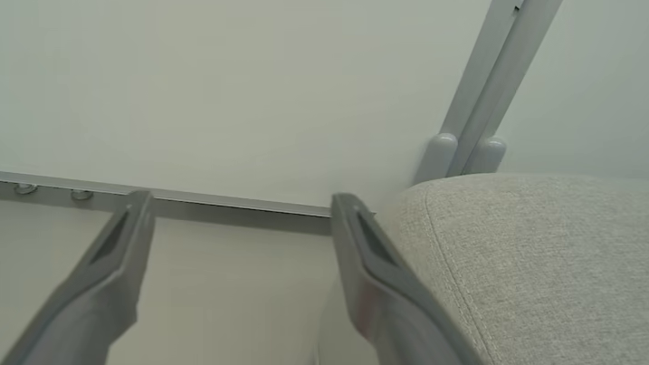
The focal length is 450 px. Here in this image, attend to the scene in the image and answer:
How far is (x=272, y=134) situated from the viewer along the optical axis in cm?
65.9

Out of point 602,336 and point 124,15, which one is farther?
point 124,15

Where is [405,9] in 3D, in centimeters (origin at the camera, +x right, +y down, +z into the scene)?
(9.9, -21.4, 57.6)

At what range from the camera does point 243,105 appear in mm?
626

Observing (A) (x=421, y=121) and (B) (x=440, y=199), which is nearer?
(B) (x=440, y=199)

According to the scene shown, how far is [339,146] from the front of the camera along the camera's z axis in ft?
2.25

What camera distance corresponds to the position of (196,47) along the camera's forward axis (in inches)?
22.29

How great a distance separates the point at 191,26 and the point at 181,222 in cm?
35.7

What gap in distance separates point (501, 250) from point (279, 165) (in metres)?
0.42

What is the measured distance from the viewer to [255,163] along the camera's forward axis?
68.8 centimetres

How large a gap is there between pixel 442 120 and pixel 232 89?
0.30 meters

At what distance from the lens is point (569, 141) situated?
0.72 m

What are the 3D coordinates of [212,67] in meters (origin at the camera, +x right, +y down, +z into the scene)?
(-0.151, -0.157, 0.586)

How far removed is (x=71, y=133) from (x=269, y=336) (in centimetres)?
42.4

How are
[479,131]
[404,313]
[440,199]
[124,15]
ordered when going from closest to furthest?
[404,313] → [440,199] → [124,15] → [479,131]

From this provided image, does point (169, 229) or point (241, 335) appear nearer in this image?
point (241, 335)

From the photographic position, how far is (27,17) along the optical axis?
50.9cm

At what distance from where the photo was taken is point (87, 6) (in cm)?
51.3

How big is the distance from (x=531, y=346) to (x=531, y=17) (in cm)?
46.6

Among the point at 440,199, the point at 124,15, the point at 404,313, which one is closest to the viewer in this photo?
the point at 404,313

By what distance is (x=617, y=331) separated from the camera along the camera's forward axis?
0.906 ft

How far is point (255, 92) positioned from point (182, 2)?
15.6cm

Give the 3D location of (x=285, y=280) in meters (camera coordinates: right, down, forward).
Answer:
(-0.062, 0.156, 0.714)
